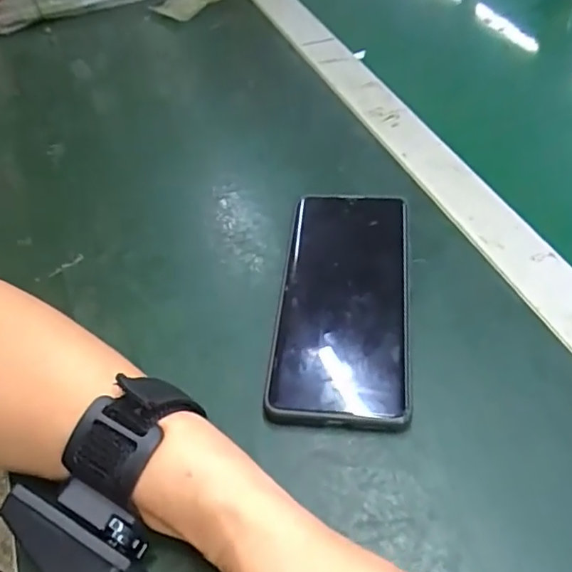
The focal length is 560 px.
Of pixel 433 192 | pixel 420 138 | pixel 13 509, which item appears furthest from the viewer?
pixel 420 138

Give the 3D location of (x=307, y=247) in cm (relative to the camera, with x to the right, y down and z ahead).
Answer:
(1.4, -2.4, 35.6)

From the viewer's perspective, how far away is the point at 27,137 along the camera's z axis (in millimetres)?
477

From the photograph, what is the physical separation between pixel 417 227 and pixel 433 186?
42 mm

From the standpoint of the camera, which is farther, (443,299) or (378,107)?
(378,107)

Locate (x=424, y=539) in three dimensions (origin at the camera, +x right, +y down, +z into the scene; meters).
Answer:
(0.063, 0.116, 0.256)

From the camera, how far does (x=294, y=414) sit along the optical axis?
29.0cm

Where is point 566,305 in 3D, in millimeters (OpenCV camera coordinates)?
(163, 11, 325)

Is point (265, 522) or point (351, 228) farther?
point (351, 228)

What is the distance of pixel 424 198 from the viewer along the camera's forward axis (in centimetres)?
38.4

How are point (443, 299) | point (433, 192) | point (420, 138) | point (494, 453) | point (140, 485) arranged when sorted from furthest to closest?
point (420, 138), point (433, 192), point (443, 299), point (494, 453), point (140, 485)

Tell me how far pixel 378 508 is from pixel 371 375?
0.216 feet

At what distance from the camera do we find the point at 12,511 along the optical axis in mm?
247

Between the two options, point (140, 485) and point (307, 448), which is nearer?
point (140, 485)

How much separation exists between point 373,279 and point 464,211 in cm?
8.6

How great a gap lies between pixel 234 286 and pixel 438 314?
126mm

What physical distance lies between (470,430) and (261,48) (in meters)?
0.395

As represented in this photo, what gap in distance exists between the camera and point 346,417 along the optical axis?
0.286m

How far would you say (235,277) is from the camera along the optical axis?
0.359 m

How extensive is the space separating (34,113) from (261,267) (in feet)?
0.895

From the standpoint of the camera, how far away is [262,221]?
0.386m

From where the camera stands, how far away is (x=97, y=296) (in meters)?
0.360

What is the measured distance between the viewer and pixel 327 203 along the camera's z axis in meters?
0.379
